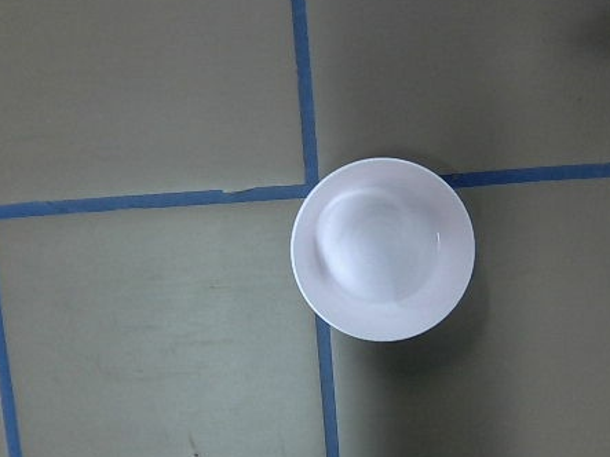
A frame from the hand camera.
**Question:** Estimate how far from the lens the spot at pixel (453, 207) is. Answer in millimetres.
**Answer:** about 410 millimetres

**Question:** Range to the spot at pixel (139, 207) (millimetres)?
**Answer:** about 464 millimetres

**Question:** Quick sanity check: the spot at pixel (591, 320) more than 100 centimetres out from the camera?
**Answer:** no

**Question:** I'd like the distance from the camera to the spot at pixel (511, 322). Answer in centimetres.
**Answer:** about 45.0 centimetres

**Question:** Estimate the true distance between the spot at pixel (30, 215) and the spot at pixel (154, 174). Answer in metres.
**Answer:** about 0.094 metres

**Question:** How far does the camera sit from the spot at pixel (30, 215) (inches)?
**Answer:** about 18.5 inches

